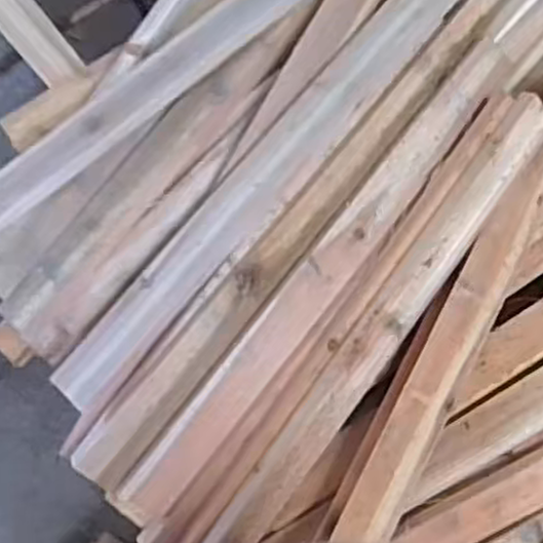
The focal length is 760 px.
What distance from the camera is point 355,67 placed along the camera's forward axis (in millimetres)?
665

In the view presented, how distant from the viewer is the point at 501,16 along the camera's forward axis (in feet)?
2.28

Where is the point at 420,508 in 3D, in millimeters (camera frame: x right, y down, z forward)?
(125, 199, 619)

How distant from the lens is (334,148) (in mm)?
669

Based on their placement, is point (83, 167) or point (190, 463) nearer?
point (190, 463)

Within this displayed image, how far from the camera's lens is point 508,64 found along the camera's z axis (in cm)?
69.3

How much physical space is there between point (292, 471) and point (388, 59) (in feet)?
1.19

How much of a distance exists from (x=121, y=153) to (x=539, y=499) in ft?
1.54

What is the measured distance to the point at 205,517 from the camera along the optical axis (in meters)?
0.64

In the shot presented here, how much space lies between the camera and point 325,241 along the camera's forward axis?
0.66 meters

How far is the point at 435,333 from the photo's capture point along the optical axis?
0.64 meters

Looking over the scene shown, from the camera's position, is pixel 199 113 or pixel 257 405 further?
pixel 199 113

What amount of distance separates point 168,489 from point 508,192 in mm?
386

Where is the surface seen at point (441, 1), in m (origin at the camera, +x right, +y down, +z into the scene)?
(0.144, -0.225, 0.665)

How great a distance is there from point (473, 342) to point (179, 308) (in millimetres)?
251

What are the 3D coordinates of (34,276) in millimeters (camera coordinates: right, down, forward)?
(-211, 6, 686)

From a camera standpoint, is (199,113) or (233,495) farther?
(199,113)

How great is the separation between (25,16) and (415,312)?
455 millimetres

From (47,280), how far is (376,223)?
0.29m

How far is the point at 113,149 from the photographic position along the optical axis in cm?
70.6

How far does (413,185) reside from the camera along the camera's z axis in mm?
661
